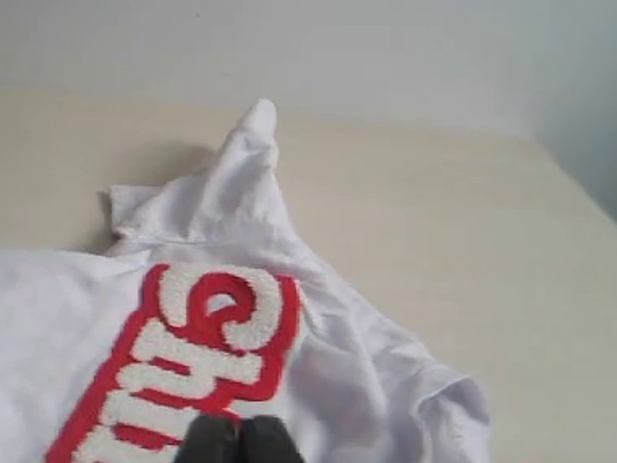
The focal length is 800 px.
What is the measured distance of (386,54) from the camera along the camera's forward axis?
713 millimetres

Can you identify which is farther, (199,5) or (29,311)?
(199,5)

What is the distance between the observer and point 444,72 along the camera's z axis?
0.73m

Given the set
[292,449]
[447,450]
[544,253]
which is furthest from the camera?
[544,253]

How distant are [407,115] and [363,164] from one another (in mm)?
109

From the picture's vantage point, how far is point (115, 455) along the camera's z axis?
338 mm

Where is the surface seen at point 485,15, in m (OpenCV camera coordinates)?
(0.149, -0.184, 0.708)

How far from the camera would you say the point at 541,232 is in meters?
0.63

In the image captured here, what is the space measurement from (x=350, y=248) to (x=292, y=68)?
227mm

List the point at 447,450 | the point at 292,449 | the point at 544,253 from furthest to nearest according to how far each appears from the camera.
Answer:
the point at 544,253 → the point at 447,450 → the point at 292,449

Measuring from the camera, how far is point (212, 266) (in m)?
0.46

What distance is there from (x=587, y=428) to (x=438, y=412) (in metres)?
0.10

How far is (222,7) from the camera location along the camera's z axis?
0.66 metres

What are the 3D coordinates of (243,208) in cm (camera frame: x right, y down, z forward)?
(-4.0, -1.4, 48.9)

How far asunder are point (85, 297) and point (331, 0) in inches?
14.52

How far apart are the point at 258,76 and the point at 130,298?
13.03 inches

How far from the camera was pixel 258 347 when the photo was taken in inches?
16.48

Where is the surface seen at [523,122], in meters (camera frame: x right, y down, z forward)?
(0.200, -0.102, 0.777)

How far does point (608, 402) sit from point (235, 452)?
406 millimetres

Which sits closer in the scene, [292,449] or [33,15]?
[292,449]

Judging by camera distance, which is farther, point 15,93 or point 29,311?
point 15,93

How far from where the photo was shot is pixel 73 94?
2.219 feet

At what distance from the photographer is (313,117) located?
0.73 m
